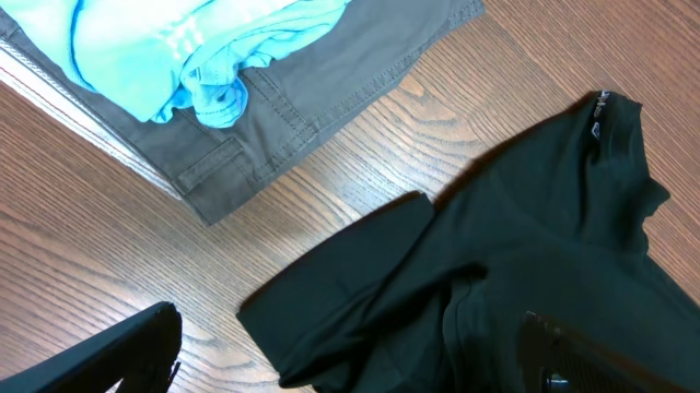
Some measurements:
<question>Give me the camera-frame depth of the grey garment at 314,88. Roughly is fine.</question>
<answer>236 millimetres</answer>
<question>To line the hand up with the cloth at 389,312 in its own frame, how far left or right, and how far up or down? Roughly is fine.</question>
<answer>Right: 34 millimetres / down: 158 millimetres</answer>
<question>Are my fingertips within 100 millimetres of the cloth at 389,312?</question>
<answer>No</answer>
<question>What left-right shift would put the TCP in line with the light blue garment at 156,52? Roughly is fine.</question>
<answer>Left: 110 millimetres</answer>
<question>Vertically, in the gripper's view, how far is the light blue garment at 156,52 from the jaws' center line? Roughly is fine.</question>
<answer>Up: 58 millimetres</answer>
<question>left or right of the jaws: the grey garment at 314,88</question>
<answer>Left</answer>
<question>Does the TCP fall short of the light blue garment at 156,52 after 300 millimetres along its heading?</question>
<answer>No</answer>
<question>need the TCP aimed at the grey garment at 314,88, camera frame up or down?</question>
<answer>Up</answer>
